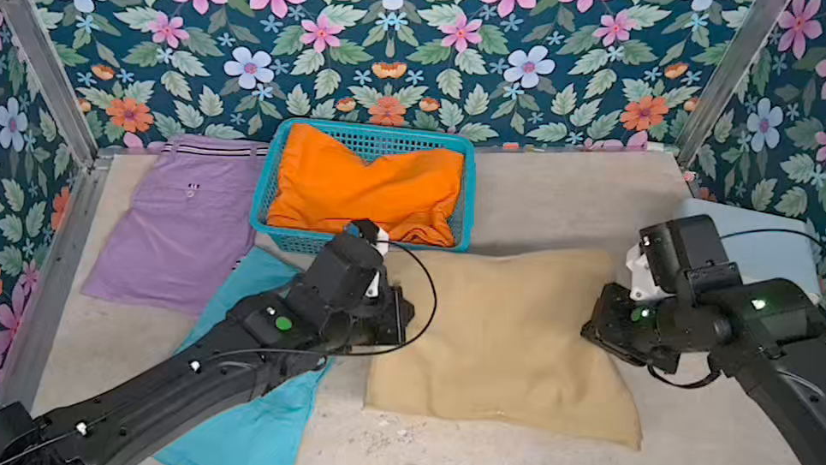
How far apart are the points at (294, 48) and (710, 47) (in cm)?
72.4
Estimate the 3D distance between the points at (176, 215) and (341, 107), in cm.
36.4
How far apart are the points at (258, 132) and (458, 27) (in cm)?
43.0
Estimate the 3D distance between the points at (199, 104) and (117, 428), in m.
0.818
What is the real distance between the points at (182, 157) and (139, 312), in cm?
31.3
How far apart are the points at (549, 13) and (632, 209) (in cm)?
38.7
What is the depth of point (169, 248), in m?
1.071
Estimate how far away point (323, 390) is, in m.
0.923
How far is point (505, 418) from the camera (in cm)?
76.9
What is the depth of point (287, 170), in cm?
108.3
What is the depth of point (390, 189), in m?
1.109
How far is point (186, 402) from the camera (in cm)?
49.6
